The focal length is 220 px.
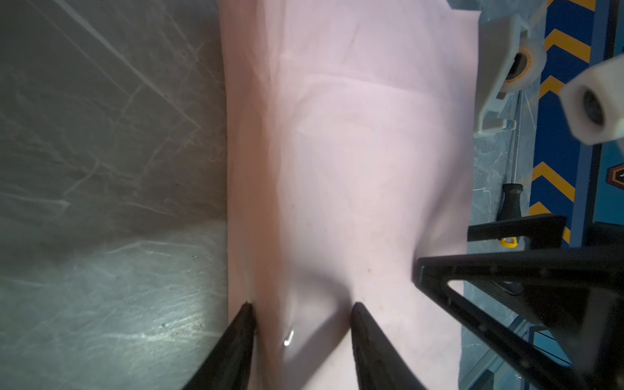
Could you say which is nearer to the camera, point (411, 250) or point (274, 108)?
point (274, 108)

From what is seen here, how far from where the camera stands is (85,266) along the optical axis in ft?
0.356

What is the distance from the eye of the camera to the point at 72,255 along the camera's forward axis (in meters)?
0.106

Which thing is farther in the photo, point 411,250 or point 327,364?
point 411,250

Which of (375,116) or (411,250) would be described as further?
(411,250)

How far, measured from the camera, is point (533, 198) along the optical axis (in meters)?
0.496

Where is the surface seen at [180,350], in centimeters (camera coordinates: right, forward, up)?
(-7.6, 13.5, -9.2)

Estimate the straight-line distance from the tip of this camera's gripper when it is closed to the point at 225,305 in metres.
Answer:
0.076

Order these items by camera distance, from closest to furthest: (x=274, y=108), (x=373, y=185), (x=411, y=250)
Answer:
1. (x=274, y=108)
2. (x=373, y=185)
3. (x=411, y=250)

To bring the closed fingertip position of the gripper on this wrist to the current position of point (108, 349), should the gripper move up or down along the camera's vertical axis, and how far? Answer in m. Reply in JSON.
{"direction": "down", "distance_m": 0.028}

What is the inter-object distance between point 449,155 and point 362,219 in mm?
63

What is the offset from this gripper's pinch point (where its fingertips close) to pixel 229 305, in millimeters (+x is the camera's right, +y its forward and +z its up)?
(-49, 51, -20)

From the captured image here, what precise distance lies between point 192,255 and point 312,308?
88 mm

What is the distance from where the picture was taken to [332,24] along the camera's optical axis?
7.1cm

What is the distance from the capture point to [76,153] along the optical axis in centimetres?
10.3

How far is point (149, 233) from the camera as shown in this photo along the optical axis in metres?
0.121

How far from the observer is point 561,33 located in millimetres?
437

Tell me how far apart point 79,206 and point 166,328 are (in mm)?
78

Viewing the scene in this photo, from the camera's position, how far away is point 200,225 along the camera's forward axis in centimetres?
13.4

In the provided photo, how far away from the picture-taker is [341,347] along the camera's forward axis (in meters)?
0.087

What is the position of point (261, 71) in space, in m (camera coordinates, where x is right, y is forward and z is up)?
(-0.013, 0.065, 0.033)

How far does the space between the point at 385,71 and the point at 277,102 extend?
0.156ft

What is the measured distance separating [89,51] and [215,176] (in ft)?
0.254

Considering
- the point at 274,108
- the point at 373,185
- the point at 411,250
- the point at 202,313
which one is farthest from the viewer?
the point at 202,313

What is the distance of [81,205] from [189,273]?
0.062m

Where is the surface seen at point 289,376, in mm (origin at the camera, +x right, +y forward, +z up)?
(-5, 78, -61)

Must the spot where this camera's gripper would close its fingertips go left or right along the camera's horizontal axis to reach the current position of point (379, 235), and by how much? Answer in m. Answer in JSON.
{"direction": "right", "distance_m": 0.034}
